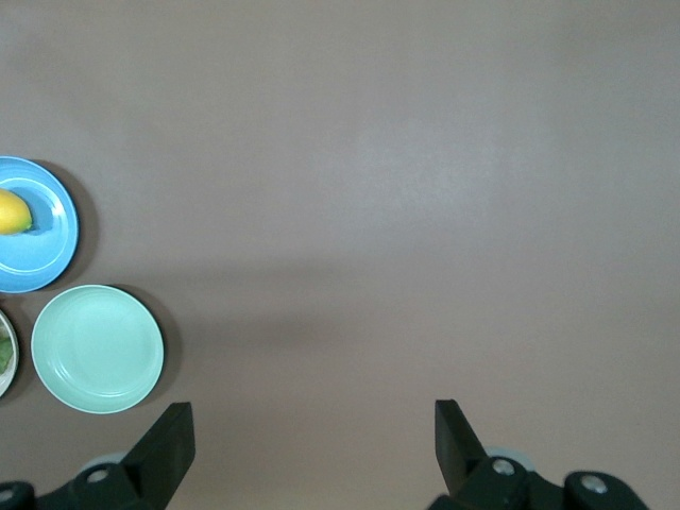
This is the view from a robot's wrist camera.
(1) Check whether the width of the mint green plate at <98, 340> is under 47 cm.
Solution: yes
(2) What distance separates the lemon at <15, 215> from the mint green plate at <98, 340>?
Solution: 21.1 cm
